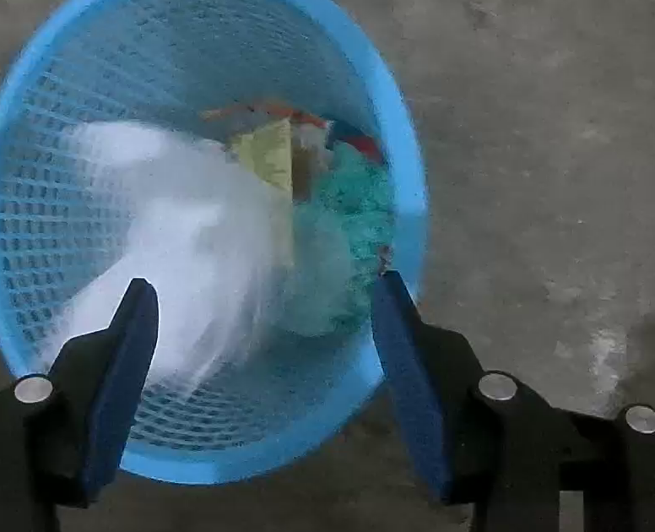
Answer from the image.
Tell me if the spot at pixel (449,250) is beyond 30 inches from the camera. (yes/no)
No.
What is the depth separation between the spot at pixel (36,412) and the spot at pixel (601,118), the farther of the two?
Depth difference is 11.5 inches.
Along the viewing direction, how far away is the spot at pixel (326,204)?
The spot at pixel (326,204) sits about 12.6 inches away.
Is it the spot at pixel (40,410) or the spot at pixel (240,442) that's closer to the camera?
I'd say the spot at pixel (40,410).
